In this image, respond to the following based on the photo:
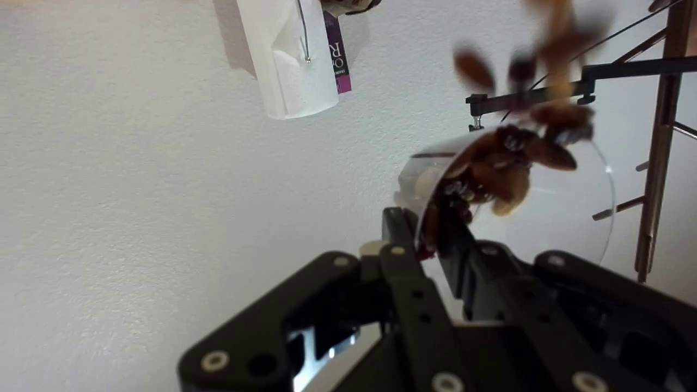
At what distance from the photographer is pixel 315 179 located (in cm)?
101.6

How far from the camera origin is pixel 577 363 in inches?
2.88

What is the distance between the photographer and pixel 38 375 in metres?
1.039

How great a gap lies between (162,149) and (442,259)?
930 millimetres

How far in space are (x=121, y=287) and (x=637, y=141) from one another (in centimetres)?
145.7

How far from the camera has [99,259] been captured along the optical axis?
0.984 meters

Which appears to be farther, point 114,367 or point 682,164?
point 682,164

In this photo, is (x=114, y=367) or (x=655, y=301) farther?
(x=114, y=367)

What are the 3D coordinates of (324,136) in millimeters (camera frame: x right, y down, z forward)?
(-64, -147, 982)

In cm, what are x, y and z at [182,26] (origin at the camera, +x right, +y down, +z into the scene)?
(-36.9, -37.4, 87.7)

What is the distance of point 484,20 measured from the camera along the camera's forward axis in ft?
3.148

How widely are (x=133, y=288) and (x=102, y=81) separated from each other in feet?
1.667

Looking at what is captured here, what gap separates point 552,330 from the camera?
0.276 ft

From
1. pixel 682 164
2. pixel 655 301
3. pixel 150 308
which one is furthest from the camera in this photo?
pixel 682 164

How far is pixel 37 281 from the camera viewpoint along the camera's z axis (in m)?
0.971

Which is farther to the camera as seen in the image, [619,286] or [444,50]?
[444,50]

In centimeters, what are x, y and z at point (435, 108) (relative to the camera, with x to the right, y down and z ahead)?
(21.3, -22.1, 100.2)

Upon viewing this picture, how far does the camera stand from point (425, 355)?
0.075 m

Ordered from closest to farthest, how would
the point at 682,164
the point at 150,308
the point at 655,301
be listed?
the point at 655,301
the point at 150,308
the point at 682,164

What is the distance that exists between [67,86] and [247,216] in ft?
1.578

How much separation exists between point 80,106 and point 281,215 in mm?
510

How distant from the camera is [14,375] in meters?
1.023

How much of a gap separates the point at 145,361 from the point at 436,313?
1236 mm
